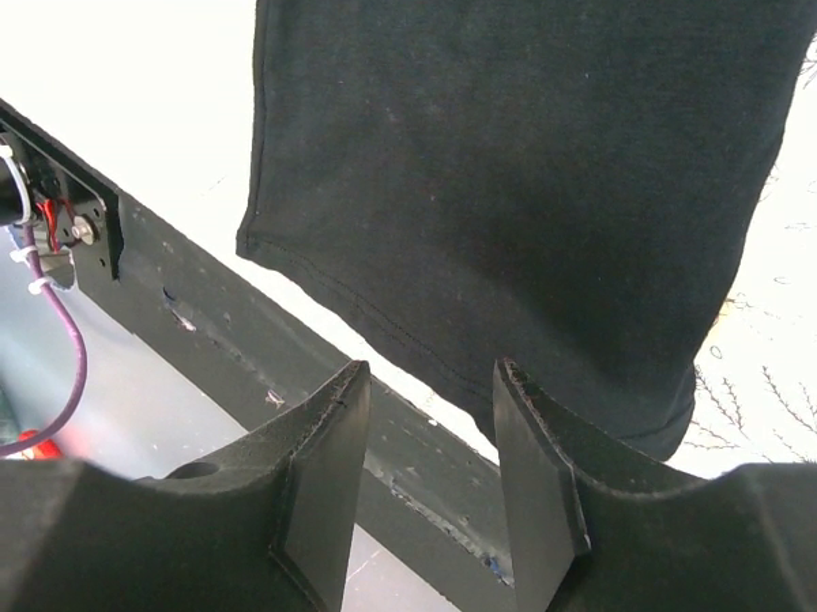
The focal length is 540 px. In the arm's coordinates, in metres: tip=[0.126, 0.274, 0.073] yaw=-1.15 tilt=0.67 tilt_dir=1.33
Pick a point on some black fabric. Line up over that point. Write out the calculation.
Black fabric: pixel (512, 165)
Where the gripper would land: (521, 292)
Error right in the image ~ -0.005 m
Error up in the image ~ 0.045 m
Image right, in the arm's axes = (cos(yaw), sin(yaw)) = (cos(-1.15), sin(-1.15)) = (0.408, -0.913)
Image up, in the arm's axes = (-sin(yaw), cos(yaw)) = (0.913, 0.408)
Move = error right * image right + error up * image up = -0.005 * (0.408, -0.913) + 0.045 * (0.913, 0.408) = (0.039, 0.023) m
Target = tip + move = (0.126, 0.274) + (0.039, 0.023) = (0.165, 0.297) m
Distance to move = sqrt(0.039**2 + 0.023**2) = 0.045 m
Lined up before moving (within 0.02 m)? 0.045 >= 0.02, so no
